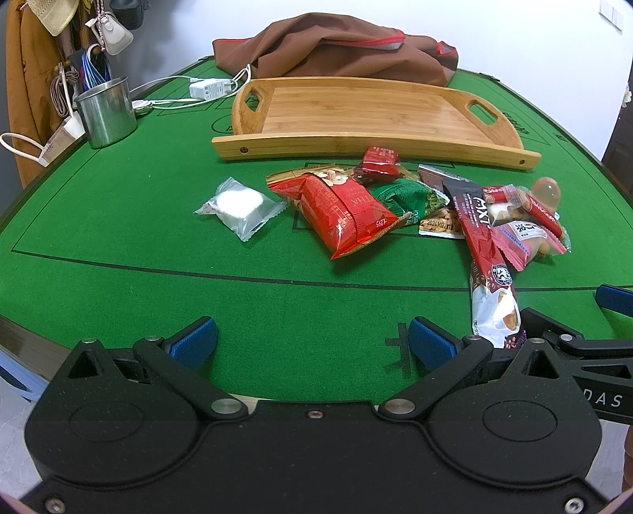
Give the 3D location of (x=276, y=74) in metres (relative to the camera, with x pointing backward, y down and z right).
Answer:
(-0.432, -0.296, -0.065)

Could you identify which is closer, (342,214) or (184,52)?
(342,214)

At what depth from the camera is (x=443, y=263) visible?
0.623ft

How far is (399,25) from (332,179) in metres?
0.864

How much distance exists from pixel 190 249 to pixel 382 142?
0.652ft

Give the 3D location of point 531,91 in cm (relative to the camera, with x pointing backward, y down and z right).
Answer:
(-75.3, -58.9, 80.3)

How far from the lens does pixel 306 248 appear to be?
199 mm

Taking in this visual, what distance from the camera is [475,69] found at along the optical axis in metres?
0.756

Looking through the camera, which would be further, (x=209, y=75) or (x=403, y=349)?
(x=209, y=75)

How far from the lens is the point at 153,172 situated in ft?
0.908

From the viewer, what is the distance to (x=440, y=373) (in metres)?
0.072

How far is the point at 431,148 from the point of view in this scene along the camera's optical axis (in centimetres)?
27.3

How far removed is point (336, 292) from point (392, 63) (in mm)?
434

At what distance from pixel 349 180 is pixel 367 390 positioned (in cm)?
13.3

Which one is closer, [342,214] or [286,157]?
[342,214]

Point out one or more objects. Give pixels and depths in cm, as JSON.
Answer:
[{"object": "empty bamboo tray", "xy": [356, 111], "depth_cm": 35.5}, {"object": "red nut bag", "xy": [340, 210], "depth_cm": 17.8}, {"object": "green felt table", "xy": [119, 237], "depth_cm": 20.6}, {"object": "long coffee stick", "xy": [481, 233], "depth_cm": 18.1}, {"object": "steel mug", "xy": [107, 113], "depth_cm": 31.5}, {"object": "brown bag", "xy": [336, 48], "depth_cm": 41.0}]

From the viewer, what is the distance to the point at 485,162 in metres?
0.284

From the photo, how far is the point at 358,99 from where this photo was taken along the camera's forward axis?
1.286ft
